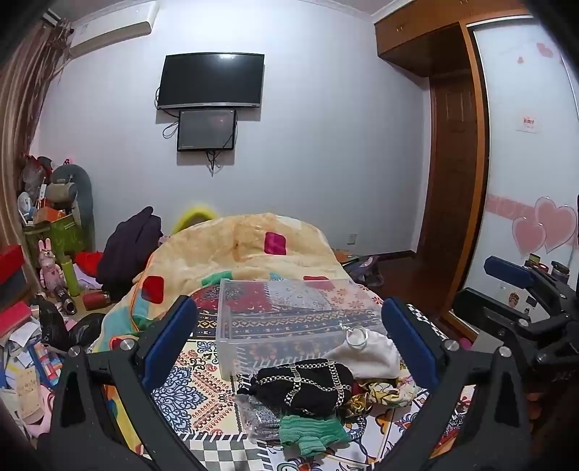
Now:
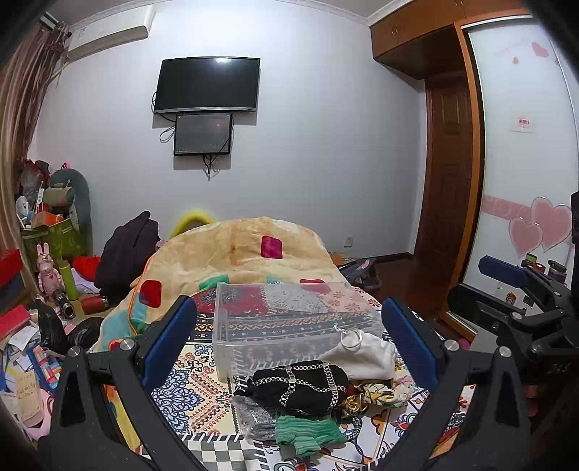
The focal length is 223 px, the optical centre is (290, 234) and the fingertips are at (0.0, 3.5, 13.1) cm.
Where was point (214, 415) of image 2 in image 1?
[217, 414]
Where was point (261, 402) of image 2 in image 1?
[265, 401]
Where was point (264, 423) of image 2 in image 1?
[268, 422]
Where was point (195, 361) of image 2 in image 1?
[198, 358]
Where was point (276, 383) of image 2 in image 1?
[281, 382]
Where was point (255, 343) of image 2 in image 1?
[259, 341]
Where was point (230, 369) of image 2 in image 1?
[233, 366]
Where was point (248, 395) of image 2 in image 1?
[252, 394]
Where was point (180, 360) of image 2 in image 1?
[183, 358]
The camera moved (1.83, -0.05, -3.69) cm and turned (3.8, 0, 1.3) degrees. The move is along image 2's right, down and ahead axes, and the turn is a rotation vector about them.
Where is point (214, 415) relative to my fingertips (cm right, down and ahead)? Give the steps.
In image 1: (217, 414)
Lens distortion: too large to triangulate
Depth ≈ 19.1 cm
Right of the camera ≈ -9.2 cm
Down from the camera ≈ 22.0 cm
Offset = (right, down, depth) − fingertips = (-9.2, 22.0, 19.1) − (0.0, 3.5, 13.1) = (-9.2, 18.5, 6.0) cm
Would the fingertips close on that exact spot? no
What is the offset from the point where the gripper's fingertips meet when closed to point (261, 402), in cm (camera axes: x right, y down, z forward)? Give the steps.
In image 1: (265, 401)
Lens distortion: too large to triangulate
Depth ≈ 20.3 cm
Right of the camera ≈ -3.3 cm
Down from the camera ≈ 19.5 cm
Offset = (right, down, depth) − fingertips = (-3.3, 19.5, 20.3) − (0.0, 3.5, 13.1) = (-3.3, 16.0, 7.2) cm
Would the fingertips close on that exact spot? no
